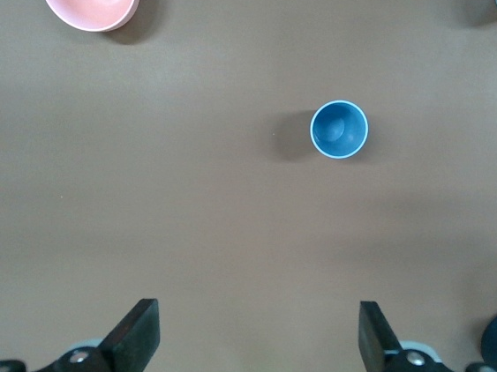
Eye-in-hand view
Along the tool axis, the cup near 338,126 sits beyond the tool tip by 41 centimetres.
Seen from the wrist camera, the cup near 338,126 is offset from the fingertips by 10 centimetres right.
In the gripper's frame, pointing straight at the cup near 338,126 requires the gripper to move up.
